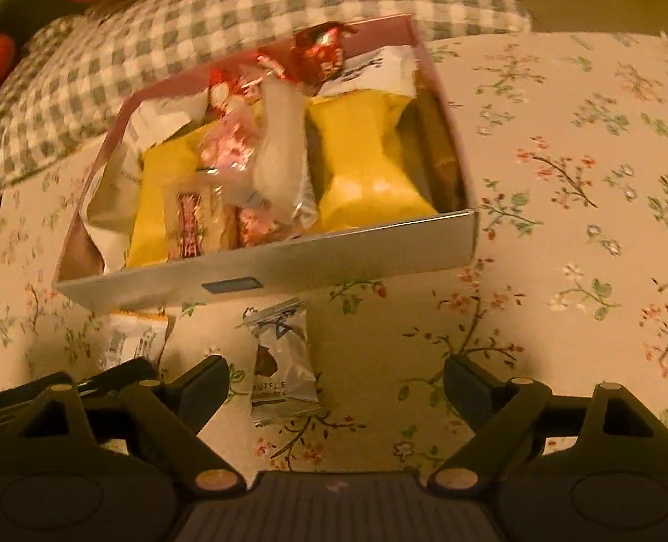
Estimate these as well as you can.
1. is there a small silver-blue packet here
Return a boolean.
True
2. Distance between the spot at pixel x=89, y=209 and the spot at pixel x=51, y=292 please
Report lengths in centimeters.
11.4 cm.
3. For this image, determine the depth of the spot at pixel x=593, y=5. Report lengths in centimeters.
84.5 cm.
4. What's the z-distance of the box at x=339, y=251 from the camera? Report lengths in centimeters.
18.4 cm.
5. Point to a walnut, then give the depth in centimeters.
No walnut visible.
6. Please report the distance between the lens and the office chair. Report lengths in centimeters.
Office chair not found.
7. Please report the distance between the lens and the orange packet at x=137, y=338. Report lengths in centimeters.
21.5 cm.
